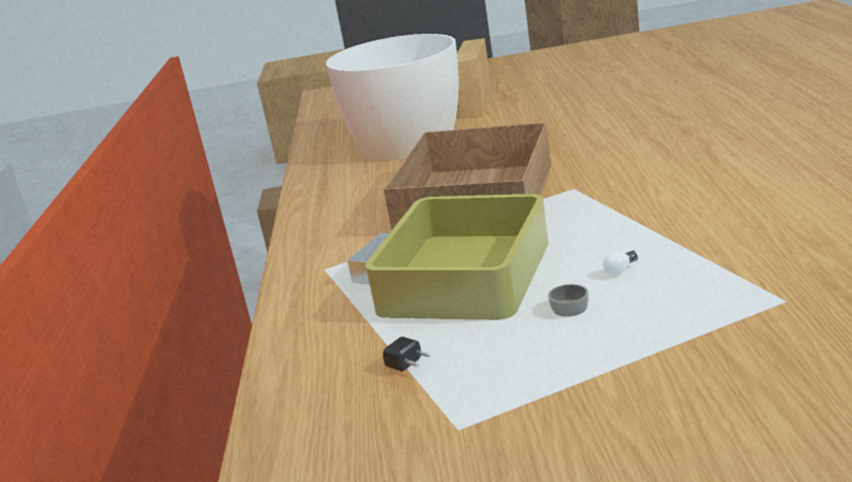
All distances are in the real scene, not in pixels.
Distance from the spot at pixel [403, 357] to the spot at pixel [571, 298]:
0.21m
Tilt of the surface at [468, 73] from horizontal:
90 deg
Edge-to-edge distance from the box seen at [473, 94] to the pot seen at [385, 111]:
0.03m
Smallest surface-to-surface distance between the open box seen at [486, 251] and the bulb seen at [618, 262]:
0.08m
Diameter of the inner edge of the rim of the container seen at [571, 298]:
0.04m
